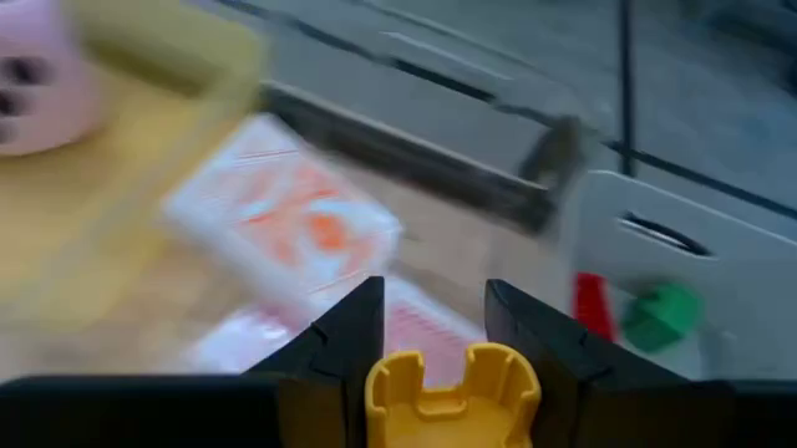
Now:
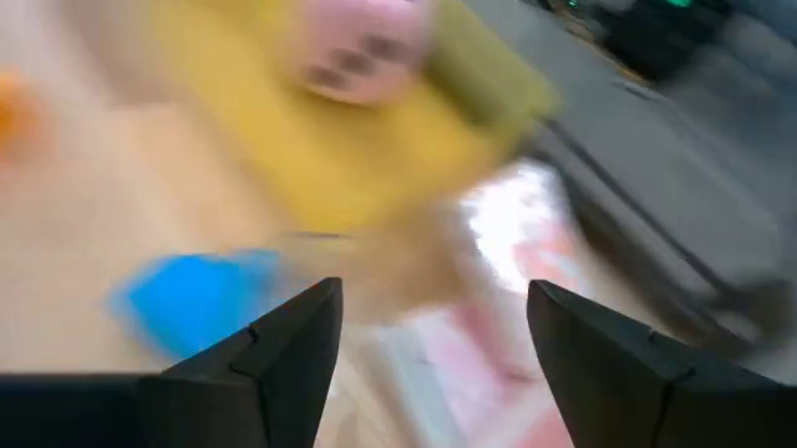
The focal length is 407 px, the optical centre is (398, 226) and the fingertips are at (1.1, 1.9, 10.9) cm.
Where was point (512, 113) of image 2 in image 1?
[237, 71]
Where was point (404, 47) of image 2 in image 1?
[45, 59]
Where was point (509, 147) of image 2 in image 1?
[247, 103]
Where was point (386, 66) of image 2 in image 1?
[43, 90]
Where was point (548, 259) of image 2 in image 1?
[322, 208]
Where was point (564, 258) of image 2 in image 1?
[346, 200]
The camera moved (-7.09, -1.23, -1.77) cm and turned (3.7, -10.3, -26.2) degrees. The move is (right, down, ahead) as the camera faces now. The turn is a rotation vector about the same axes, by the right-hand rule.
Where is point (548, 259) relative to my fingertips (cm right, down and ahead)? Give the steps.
In image 1: (322, 208)
Lens distortion: small
Corrected for the turn = (322, 208) rotated by (-3.7, 10.3, 26.2) degrees = (403, 219)
Shift in x = 403 - 548 = -145 px
Pixels from centre = 403 - 398 = 5 px
Depth = (focal length * move right - pixels from centre * move ahead) / shift = (407 * (-7.09) - 5 * (-1.77)) / (-145) = (-2885.63 - (-8.85)) / (-145) = -2876.78 / (-145) = 19.8 cm
Right of the camera = (x - centre x) * depth / focal length = (548 - 398) * 19.8 / 407 = 7.3 cm
Down from the camera = (y - centre y) * depth / focal length = (259 - 226) * 19.8 / 407 = 1.6 cm
Offset = (right, down, depth) - fingertips = (7.3, 1.6, 19.8) - (1.1, 1.9, 10.9) = (6.2, -0.3, 8.9) cm
Would closing now pinch that exact spot? no
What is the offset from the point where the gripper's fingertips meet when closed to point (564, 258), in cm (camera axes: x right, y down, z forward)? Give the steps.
In image 1: (346, 200)
Lens distortion: small
Corrected for the turn = (346, 200) rotated by (-3.7, 10.3, 26.2) degrees = (428, 222)
Shift in x = 428 - 564 = -136 px
Pixels from centre = 428 - 398 = 30 px
Depth = (focal length * move right - pixels from centre * move ahead) / shift = (407 * (-7.09) - 30 * (-1.77)) / (-136) = (-2885.63 - (-53.1)) / (-136) = -2832.53 / (-136) = 20.8 cm
Right of the camera = (x - centre x) * depth / focal length = (564 - 398) * 20.8 / 407 = 8.5 cm
Down from the camera = (y - centre y) * depth / focal length = (258 - 226) * 20.8 / 407 = 1.6 cm
Offset = (right, down, depth) - fingertips = (8.5, 1.6, 20.8) - (1.1, 1.9, 10.9) = (7.4, -0.3, 9.9) cm
Would closing now pinch that exact spot? no
